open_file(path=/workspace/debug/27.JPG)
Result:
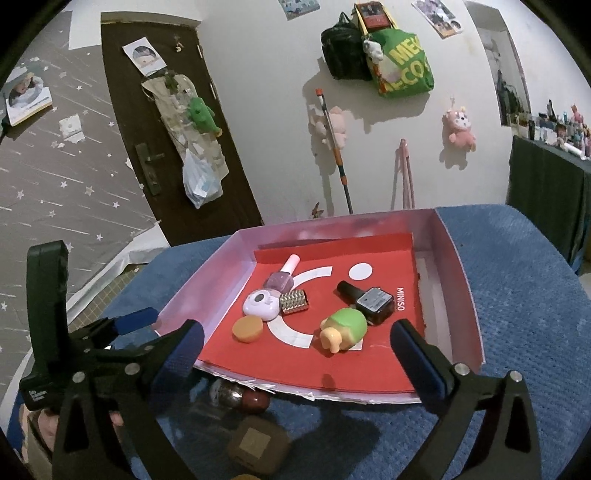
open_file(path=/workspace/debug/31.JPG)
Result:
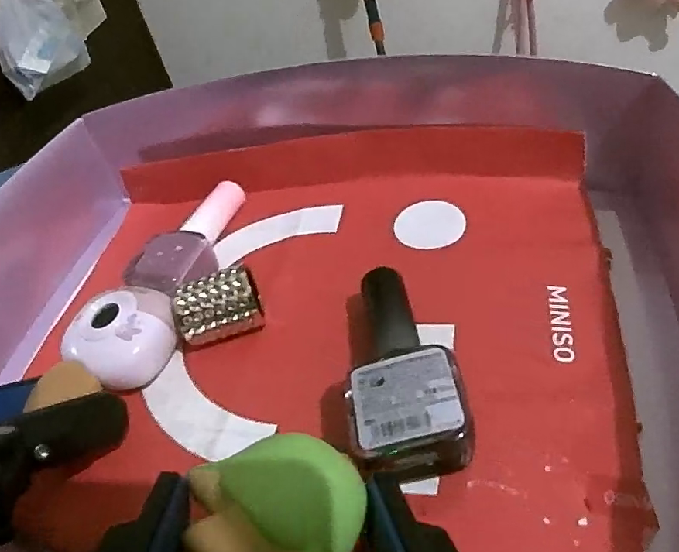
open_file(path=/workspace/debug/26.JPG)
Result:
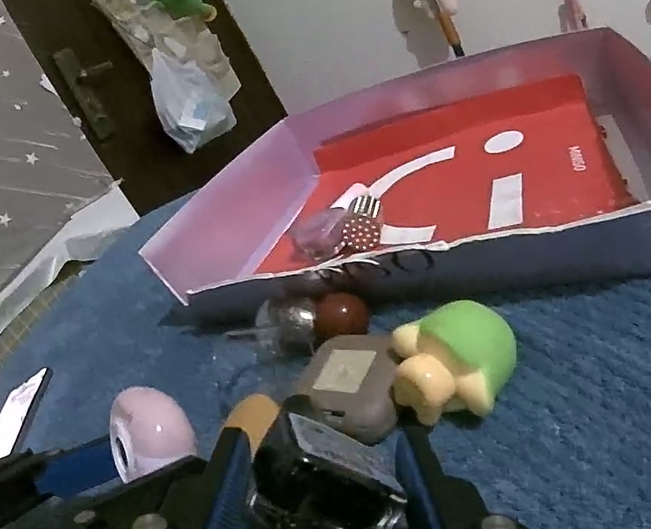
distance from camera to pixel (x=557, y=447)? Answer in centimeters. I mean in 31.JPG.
I'd say 12.6 cm.
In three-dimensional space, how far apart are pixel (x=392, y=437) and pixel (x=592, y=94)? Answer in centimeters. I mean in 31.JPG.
approx 17.5 cm
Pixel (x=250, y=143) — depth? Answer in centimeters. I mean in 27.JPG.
About 136.7 cm from the camera.
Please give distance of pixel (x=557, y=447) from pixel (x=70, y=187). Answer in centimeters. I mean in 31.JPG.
Close to 27.5 cm.
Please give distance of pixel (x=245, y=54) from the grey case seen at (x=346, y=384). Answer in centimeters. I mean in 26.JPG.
It's about 157.4 cm.
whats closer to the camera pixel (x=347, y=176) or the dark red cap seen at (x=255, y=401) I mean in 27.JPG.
the dark red cap seen at (x=255, y=401)
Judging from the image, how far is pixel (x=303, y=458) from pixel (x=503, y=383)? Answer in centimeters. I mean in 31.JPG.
Estimated: 7.7 cm.
